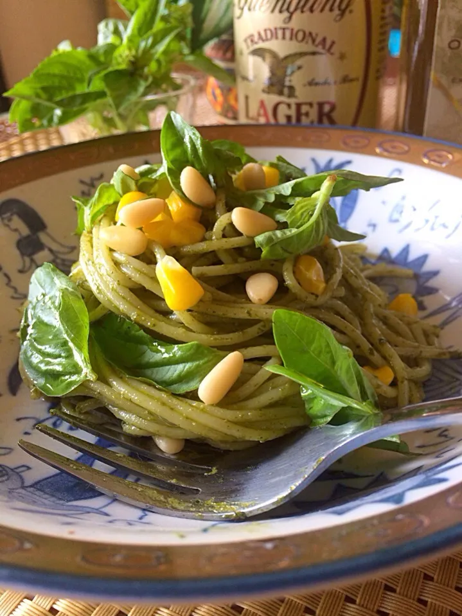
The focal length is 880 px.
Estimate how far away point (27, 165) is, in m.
0.245
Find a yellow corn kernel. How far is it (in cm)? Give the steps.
Pixel: (177, 284)
Endpoints: (161, 259), (191, 307)
Size in pixels = √((191 - 161)² + (307 - 259)²) = 57 px
True size ≈ 1.2 cm
Depth = focal length · true size / size in pixels = 880 · 1.2 / 57 = 18.5 cm
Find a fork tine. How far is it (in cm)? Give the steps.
Pixel: (135, 489)
Endpoints: (18, 443), (241, 516)
Size in pixels = √((241 - 18)² + (516 - 443)²) = 235 px
True size ≈ 4.6 cm
Depth = focal length · true size / size in pixels = 880 · 4.6 / 235 = 17.2 cm
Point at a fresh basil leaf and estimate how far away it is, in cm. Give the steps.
Pixel: (308, 188)
Endpoints: (229, 200), (399, 178)
Size in pixels = √((399 - 229)² + (200 - 178)²) = 171 px
True size ≈ 3.8 cm
Depth = focal length · true size / size in pixels = 880 · 3.8 / 171 = 19.6 cm
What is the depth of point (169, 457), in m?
0.189
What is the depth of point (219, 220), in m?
0.199
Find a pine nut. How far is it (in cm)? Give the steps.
Pixel: (221, 378)
Endpoints: (202, 401), (241, 353)
Size in pixels = √((241 - 202)² + (401 - 353)²) = 62 px
True size ≈ 1.3 cm
Depth = focal length · true size / size in pixels = 880 · 1.3 / 62 = 18.5 cm
